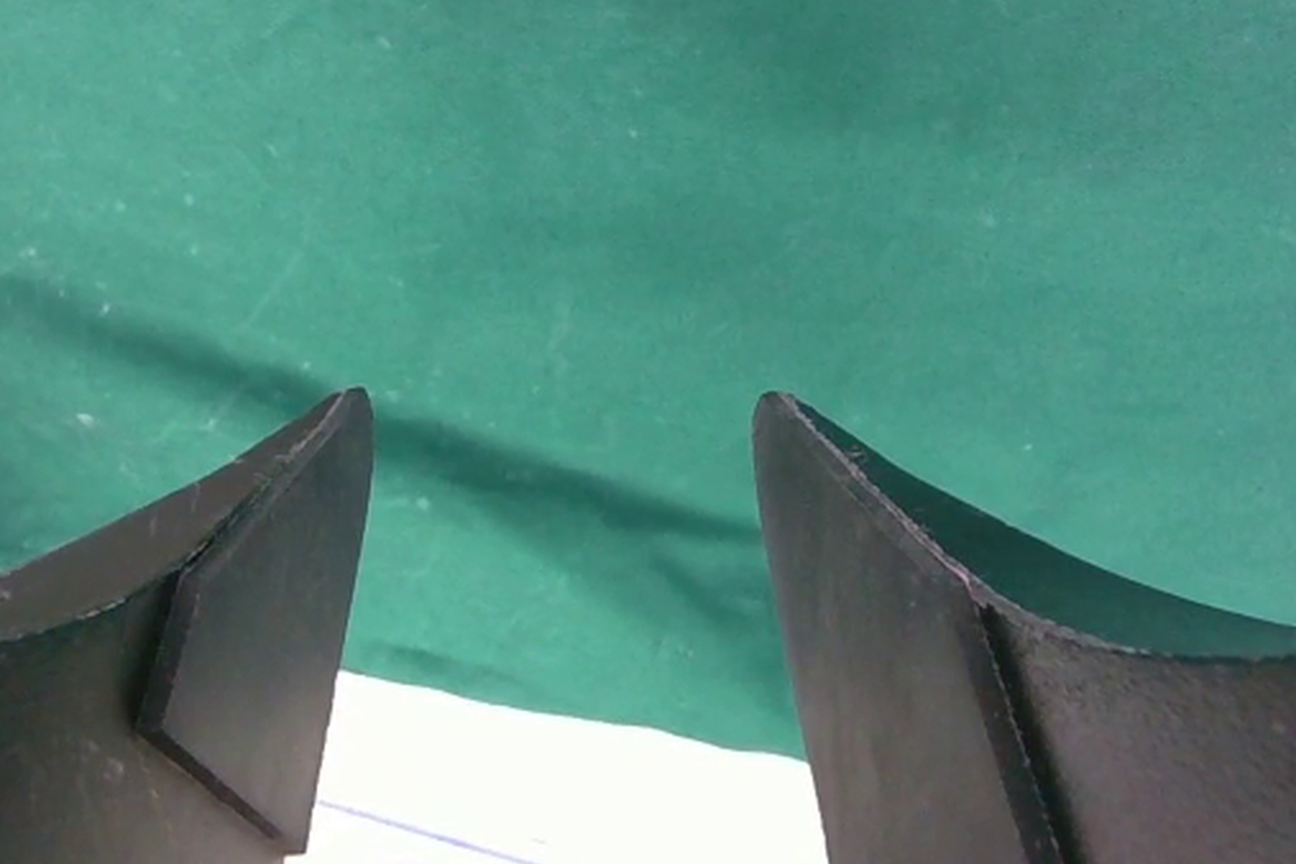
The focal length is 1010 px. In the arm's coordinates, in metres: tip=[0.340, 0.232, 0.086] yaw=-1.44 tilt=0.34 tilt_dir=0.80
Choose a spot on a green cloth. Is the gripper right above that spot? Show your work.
Green cloth: at (568, 57)
Spot straight below the gripper: (640, 179)
Gap right in the image ≈ -0.015 m
Gap up in the image ≈ 0.025 m
Image right, in the arm's axes = (cos(yaw), sin(yaw)) = (cos(-1.44), sin(-1.44)) = (0.130, -0.991)
Image up, in the arm's axes = (-sin(yaw), cos(yaw)) = (0.991, 0.130)
Move = gap right · image right + gap up · image up = -0.015 · (0.130, -0.991) + 0.025 · (0.991, 0.130) = (0.023, 0.018) m
Goal = tip + move = (0.340, 0.232) + (0.023, 0.018) = (0.363, 0.250) m
Distance to move = √(0.023² + 0.018²) = 0.029 m
Lined up (within 0.02 m)? 0.029 ≥ 0.02, so no
